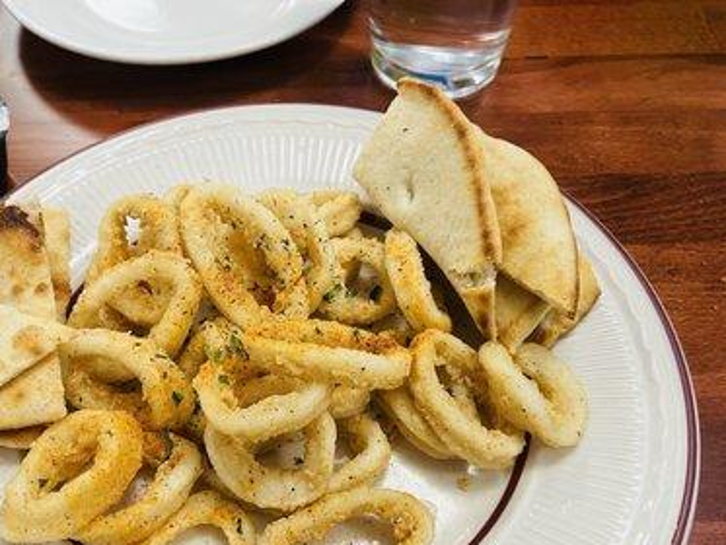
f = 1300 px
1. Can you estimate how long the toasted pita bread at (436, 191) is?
about 9.1 cm
